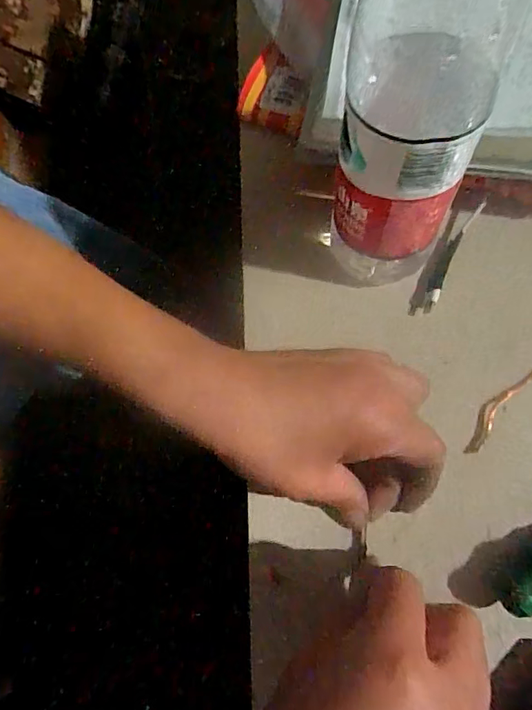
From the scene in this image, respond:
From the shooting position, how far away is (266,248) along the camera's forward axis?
0.336 meters

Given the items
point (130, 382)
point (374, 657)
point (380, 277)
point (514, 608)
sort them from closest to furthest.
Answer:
1. point (374, 657)
2. point (130, 382)
3. point (514, 608)
4. point (380, 277)

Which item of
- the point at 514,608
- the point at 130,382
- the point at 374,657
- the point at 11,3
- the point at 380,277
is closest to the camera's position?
the point at 374,657

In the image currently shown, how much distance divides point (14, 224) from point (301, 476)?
0.184 metres

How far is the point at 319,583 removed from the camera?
0.254 m

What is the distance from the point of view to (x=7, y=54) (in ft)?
2.008

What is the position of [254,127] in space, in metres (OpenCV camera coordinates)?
(-0.008, -0.170, 0.360)

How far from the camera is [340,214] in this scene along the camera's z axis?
0.866ft

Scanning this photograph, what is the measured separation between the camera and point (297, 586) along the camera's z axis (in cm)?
25.4

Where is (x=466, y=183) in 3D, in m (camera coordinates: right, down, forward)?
(0.132, -0.113, 0.317)

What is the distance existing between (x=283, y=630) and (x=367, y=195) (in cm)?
21.9

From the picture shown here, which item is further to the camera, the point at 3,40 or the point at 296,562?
the point at 3,40

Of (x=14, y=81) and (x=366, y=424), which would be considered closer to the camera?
(x=366, y=424)

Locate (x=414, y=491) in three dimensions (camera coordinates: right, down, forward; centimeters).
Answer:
(7.6, 7.0, 24.8)

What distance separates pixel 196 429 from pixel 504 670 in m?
0.195

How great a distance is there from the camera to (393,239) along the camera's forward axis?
0.258 metres

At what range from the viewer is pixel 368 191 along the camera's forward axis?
231mm

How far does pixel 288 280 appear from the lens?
326 mm

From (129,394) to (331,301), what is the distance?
0.167m

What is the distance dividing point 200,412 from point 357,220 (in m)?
0.132

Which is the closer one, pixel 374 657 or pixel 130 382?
pixel 374 657

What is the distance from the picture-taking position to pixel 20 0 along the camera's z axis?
0.596 m

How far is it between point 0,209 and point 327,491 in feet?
0.695
